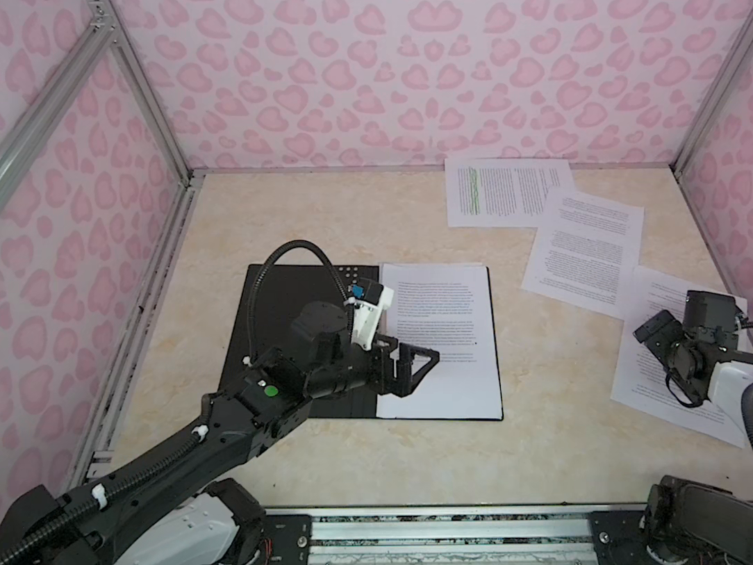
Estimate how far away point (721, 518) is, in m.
0.561
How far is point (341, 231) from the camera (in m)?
1.120
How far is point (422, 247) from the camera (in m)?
1.094
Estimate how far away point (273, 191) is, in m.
1.206
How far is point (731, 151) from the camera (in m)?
1.098
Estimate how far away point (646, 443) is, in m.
0.842
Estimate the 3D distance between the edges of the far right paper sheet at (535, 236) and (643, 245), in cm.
22.1
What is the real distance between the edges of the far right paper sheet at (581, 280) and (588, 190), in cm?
23.9
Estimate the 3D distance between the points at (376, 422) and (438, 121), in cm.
64.6
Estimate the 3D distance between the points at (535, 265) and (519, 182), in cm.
23.2
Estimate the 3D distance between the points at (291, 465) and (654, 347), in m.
0.604
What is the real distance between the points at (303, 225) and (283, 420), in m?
0.601
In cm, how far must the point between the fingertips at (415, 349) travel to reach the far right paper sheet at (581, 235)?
51.5
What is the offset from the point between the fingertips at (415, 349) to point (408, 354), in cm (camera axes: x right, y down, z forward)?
-1.2, -1.9, -9.9
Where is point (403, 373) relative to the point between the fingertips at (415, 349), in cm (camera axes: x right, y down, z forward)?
-1.7, 0.4, -10.3
